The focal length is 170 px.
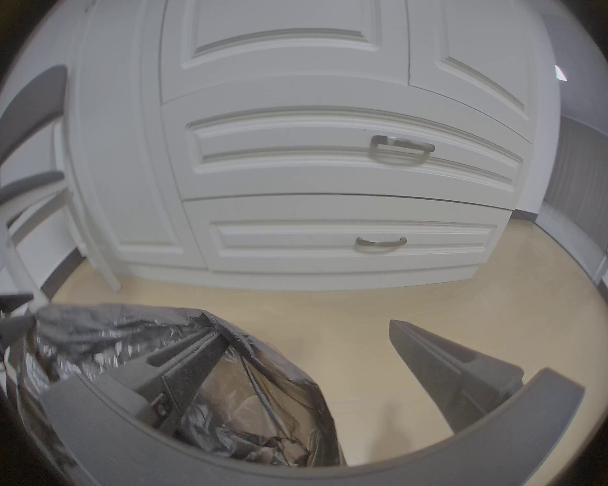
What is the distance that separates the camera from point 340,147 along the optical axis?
0.231m

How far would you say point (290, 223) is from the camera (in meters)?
0.314

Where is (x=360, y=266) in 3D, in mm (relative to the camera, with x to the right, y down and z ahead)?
(127, 52, 371)

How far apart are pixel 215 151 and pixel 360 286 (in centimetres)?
43.2

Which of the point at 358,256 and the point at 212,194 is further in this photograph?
the point at 358,256

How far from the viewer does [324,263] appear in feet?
1.208

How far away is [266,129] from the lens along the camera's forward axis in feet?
0.716

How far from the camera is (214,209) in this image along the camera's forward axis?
11.72 inches

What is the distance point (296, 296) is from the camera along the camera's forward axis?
0.425 meters

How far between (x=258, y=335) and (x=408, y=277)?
15.61 inches

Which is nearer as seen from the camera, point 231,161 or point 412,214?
point 231,161

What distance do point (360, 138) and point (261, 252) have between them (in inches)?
11.10

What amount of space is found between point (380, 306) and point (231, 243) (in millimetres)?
378

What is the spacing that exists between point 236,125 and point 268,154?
6.6 cm

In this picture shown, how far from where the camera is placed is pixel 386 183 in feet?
0.849

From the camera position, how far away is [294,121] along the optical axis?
0.212 meters

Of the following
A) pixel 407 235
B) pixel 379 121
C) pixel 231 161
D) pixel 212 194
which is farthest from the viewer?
pixel 407 235

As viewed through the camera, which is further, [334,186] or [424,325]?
[424,325]

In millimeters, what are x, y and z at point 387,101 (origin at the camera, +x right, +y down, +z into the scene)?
(119, -203, 186)

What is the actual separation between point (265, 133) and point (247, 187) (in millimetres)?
93

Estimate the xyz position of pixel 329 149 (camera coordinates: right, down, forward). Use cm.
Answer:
(3.8, -13.9, 23.4)

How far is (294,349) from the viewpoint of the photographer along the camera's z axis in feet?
1.037

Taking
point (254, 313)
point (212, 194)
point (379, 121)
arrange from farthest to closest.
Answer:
point (254, 313) > point (212, 194) > point (379, 121)
